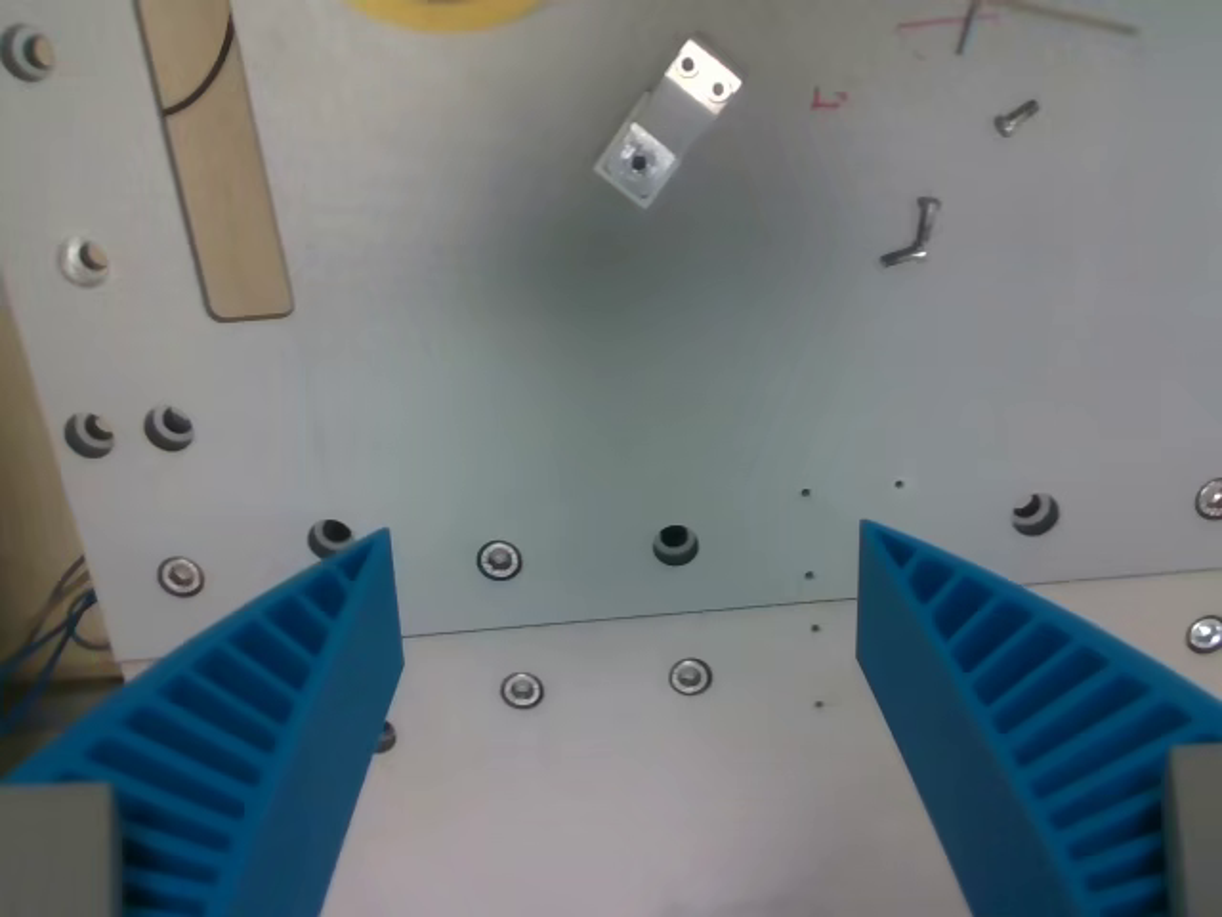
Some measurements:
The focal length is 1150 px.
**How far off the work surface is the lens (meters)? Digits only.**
0.408

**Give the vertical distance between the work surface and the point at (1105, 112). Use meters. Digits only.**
0.000

